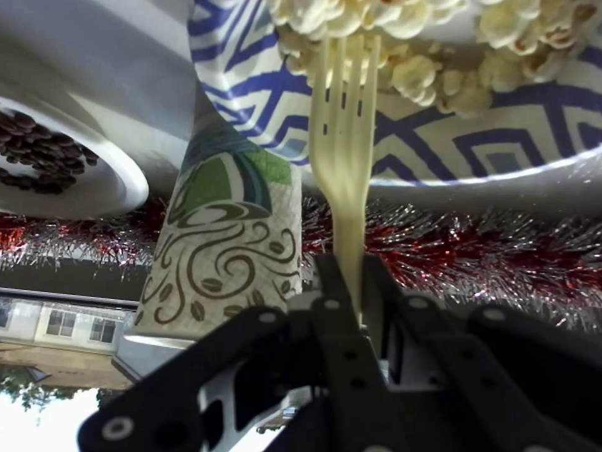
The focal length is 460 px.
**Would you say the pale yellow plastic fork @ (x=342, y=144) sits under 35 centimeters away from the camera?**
Yep

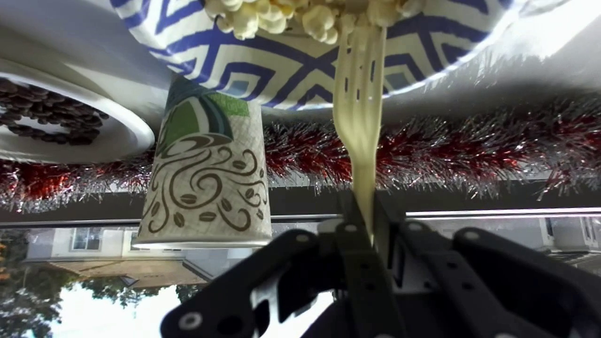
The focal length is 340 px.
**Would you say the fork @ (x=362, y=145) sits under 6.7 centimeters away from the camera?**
Nope

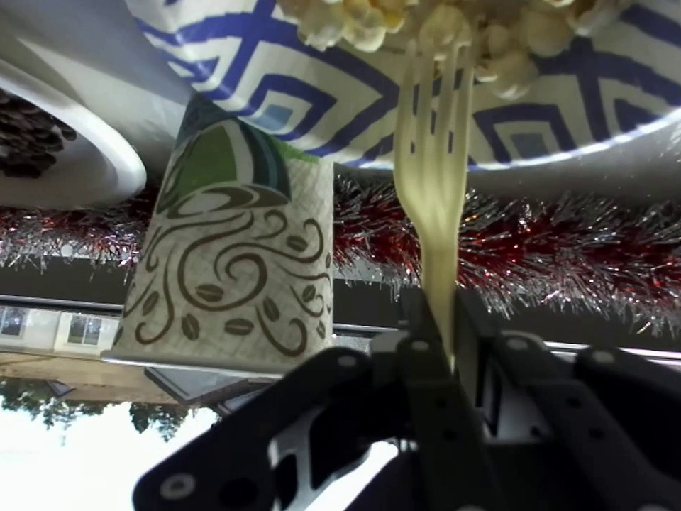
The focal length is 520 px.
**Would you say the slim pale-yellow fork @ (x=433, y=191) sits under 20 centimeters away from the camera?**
Yep

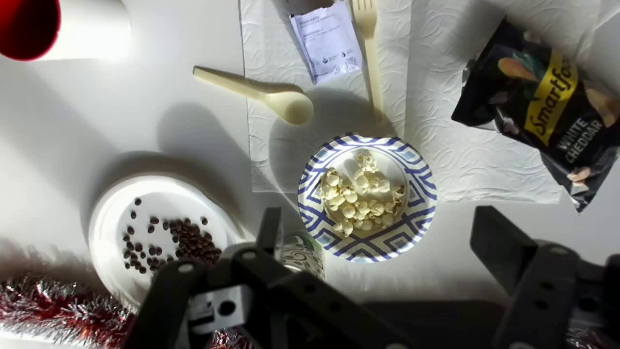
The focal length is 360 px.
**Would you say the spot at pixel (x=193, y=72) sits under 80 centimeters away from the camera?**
Yep

